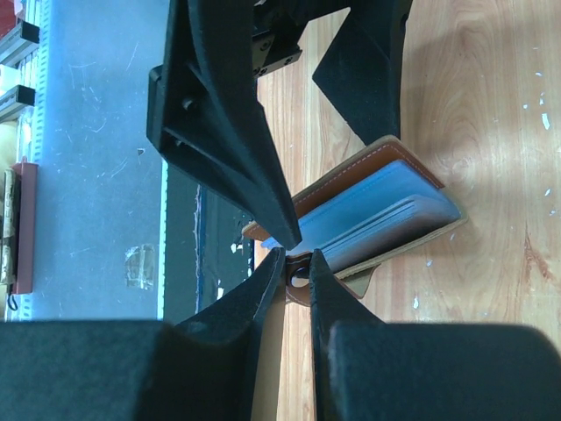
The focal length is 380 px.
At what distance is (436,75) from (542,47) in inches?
2.24

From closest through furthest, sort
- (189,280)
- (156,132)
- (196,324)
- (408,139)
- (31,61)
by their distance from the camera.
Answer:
(196,324)
(156,132)
(408,139)
(189,280)
(31,61)

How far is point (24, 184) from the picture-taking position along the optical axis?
2.000 feet

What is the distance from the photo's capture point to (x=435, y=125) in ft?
0.740

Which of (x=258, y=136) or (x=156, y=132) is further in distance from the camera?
(x=156, y=132)

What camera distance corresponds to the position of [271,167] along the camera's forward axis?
0.512 ft

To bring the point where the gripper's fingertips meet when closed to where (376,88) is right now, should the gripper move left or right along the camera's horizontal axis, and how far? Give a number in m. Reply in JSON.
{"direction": "right", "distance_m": 0.045}

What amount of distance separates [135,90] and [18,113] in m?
0.386

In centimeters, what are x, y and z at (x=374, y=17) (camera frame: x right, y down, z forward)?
(4.6, -9.4, 17.8)

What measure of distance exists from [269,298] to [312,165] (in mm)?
198

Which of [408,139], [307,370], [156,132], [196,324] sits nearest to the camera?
[196,324]

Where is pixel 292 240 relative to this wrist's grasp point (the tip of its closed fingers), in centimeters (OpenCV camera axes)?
(-0.1, -0.6, 1.6)

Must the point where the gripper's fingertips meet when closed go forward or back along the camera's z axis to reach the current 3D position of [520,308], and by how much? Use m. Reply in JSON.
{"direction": "forward", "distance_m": 0.040}

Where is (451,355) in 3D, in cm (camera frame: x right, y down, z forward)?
(1.5, 1.2, 3.1)

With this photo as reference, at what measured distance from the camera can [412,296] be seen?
0.228 metres

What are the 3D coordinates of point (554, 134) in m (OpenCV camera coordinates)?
(0.144, -0.040, 0.184)

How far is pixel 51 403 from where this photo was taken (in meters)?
0.031

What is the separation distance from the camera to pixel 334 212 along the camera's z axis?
160 millimetres

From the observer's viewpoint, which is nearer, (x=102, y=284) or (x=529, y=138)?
(x=529, y=138)

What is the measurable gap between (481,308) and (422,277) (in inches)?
1.44

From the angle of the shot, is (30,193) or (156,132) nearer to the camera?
(156,132)

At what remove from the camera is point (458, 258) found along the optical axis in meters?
0.211

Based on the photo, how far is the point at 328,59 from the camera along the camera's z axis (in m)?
0.214

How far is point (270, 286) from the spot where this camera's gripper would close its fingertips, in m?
0.047

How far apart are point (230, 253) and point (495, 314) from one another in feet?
0.700

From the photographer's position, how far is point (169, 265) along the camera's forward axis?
38.5 centimetres

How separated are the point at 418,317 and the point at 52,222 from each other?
0.550 m
